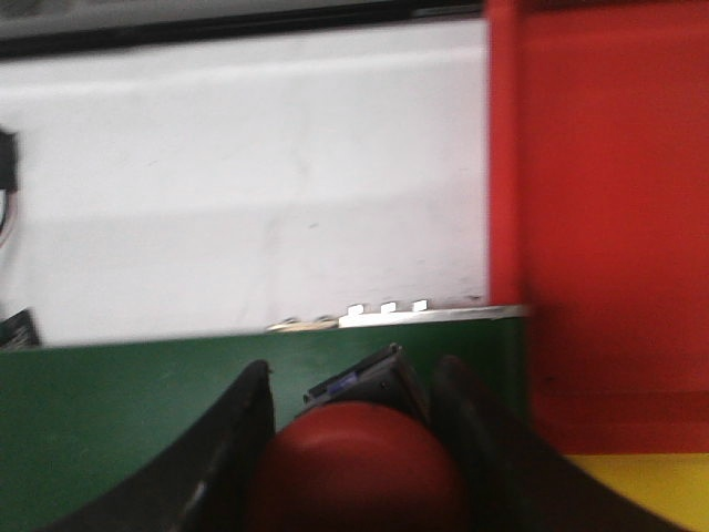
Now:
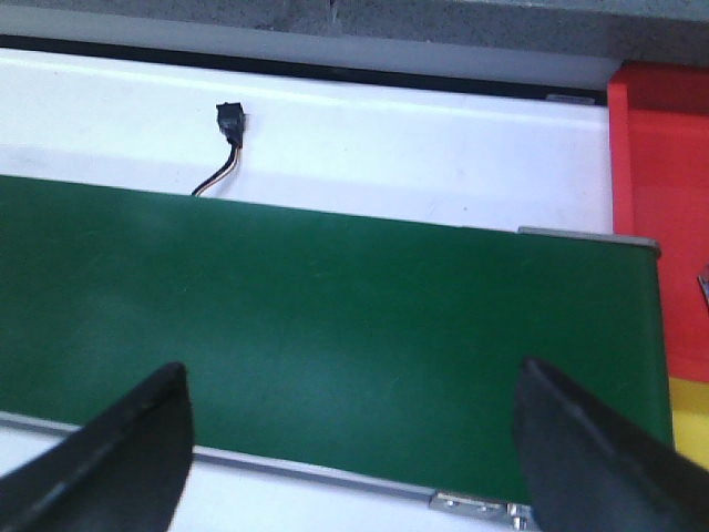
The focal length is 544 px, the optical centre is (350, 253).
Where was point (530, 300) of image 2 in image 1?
hidden
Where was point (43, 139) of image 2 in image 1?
out of view
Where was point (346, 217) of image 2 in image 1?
[121, 345]
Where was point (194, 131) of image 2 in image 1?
out of view
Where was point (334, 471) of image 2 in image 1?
out of view
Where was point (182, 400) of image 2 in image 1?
on the gripper
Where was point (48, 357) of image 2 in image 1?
out of view
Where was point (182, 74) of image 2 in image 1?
out of view
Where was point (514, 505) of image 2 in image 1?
out of view
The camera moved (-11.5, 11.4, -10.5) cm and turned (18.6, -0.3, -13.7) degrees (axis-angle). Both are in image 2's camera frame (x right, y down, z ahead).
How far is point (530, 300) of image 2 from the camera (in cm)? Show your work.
Same point in image 1: hidden, so can't triangulate
Estimated depth ≈ 29.7 cm
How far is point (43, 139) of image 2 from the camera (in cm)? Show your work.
Same point in image 1: out of view, so can't triangulate
Estimated depth ≈ 46.8 cm
